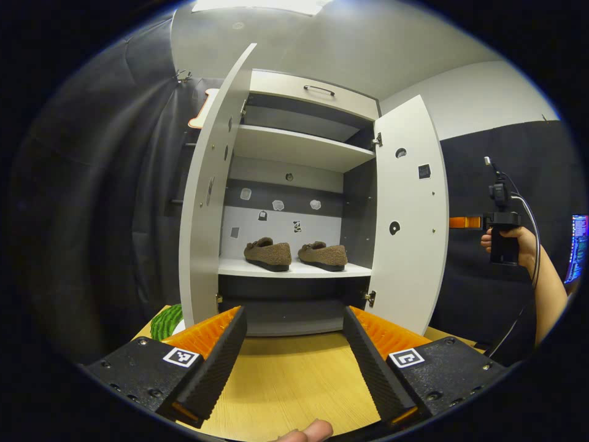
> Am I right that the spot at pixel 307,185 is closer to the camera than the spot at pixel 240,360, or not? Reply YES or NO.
NO.
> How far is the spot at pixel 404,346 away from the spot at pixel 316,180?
Approx. 77.4cm.
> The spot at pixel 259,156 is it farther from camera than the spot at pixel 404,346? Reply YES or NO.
YES.
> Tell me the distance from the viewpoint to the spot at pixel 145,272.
Approx. 61.7cm.
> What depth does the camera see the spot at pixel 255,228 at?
Approx. 72.9cm.
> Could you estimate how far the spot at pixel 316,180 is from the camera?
Approx. 79.8cm.
